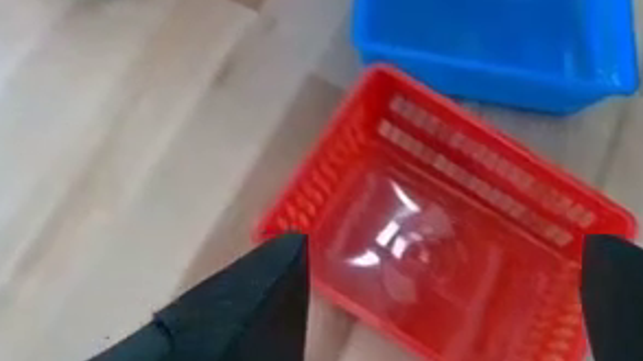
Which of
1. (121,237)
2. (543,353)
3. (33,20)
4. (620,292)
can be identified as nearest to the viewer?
(620,292)

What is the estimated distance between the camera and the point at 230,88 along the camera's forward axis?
1.310ft

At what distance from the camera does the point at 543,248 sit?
15.04 inches

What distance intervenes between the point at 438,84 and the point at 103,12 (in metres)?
0.192

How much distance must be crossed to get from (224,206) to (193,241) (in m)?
0.024

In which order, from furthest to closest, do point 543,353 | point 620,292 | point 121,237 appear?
point 121,237
point 543,353
point 620,292

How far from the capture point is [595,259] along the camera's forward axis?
0.319 feet

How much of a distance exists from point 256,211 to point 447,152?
0.105 meters

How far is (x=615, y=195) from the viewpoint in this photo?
0.398 metres

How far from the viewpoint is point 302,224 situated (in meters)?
0.361

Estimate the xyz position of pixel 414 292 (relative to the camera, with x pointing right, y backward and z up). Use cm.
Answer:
(4.9, -36.9, -5.8)

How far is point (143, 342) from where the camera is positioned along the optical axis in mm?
73

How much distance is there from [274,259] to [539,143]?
33.9 cm

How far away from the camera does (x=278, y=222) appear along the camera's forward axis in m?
0.330

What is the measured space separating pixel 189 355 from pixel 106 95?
13.53 inches

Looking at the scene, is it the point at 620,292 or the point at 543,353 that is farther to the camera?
the point at 543,353

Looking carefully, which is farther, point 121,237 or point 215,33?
point 215,33

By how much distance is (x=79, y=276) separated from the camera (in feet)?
1.181

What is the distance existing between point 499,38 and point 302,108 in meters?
0.131

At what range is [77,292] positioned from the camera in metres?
0.358

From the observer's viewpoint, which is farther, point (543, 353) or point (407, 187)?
point (407, 187)

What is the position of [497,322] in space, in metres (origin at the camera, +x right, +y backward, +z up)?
(0.093, -0.368, -0.074)

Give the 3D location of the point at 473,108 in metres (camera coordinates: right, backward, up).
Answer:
(0.089, -0.407, 0.042)
